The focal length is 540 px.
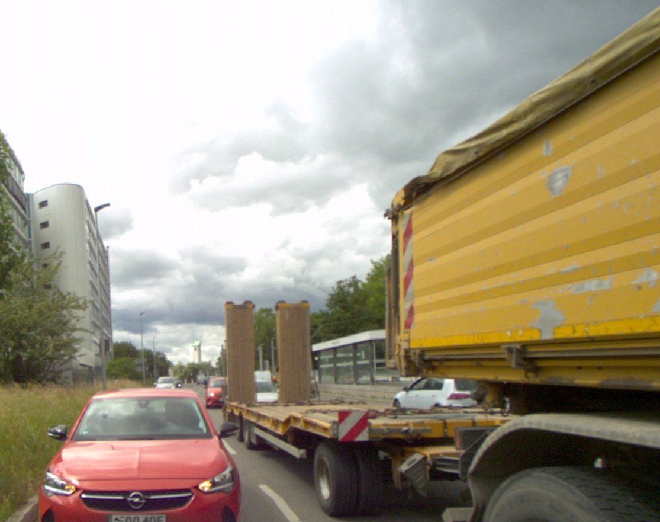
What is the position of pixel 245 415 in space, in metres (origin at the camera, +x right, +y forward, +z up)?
(-1.57, 10.18, -2.93)

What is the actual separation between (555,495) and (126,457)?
126 inches

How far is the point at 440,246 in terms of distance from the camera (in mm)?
3424

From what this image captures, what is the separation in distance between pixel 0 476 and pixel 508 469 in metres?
5.68

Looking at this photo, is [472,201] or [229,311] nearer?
[472,201]

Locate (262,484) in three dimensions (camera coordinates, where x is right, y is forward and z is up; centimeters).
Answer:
(-94, 772, -330)

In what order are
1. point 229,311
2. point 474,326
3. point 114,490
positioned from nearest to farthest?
point 474,326 < point 114,490 < point 229,311

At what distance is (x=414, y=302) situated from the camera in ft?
12.1

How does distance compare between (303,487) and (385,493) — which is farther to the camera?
(303,487)

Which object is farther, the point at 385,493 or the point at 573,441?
the point at 385,493

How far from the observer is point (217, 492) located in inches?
153

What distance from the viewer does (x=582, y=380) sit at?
95.2 inches

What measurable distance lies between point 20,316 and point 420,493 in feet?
63.5

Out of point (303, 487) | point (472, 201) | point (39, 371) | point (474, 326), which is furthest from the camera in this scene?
point (39, 371)

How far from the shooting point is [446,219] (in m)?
3.35

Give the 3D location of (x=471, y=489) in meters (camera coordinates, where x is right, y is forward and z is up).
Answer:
(0.75, 3.09, -1.24)

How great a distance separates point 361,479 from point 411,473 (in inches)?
18.2

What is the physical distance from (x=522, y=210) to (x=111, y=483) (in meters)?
3.16

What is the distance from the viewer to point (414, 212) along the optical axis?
370cm

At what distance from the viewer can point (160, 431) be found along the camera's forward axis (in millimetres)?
6537

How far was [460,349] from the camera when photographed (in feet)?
10.3

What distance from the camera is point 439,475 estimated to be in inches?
194

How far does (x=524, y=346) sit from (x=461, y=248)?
696mm
